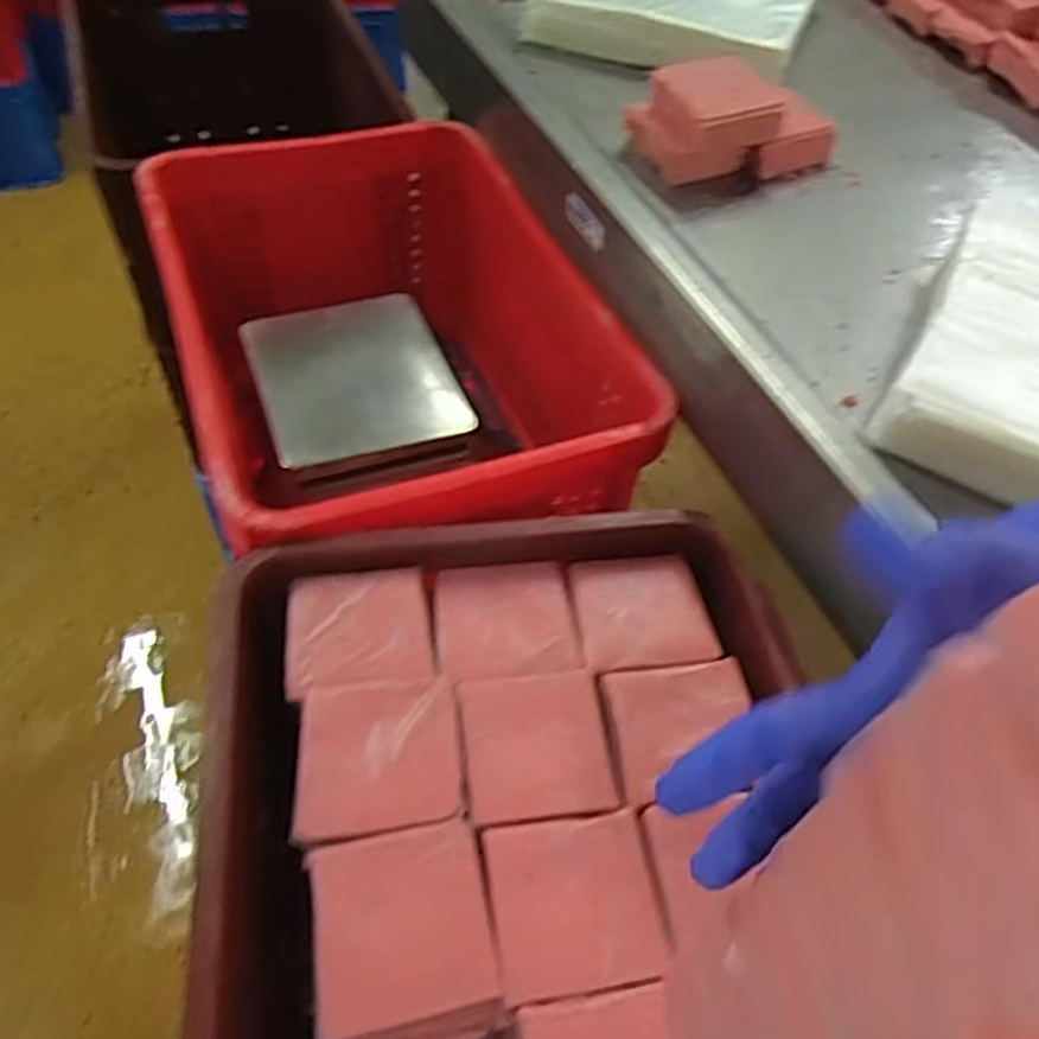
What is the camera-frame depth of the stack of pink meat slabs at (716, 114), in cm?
73.6
